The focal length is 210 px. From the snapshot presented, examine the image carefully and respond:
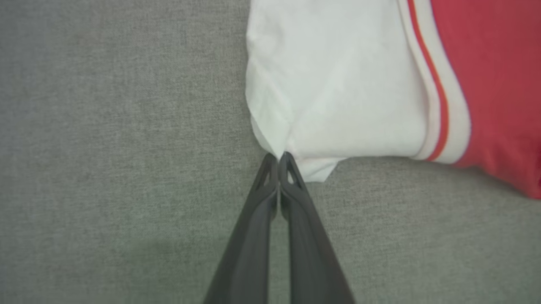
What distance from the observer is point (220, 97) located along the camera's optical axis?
11.0cm

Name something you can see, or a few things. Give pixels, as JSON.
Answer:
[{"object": "white sleeve", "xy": [337, 84]}]

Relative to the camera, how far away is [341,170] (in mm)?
110

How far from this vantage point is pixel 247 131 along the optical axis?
4.29 inches

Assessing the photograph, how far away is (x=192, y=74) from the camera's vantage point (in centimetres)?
11.1

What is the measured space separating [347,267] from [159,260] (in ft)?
0.322

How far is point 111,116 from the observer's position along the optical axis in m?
0.108

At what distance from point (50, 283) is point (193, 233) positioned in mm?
83

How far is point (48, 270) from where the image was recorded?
10.1 cm

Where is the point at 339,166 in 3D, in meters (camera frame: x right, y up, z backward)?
(0.037, -0.012, -0.110)

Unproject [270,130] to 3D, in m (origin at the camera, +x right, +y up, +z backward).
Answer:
(0.000, 0.007, -0.099)

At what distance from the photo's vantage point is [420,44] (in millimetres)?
110

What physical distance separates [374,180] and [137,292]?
137mm

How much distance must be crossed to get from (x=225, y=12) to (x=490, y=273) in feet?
0.715

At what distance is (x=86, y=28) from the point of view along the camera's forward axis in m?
0.113
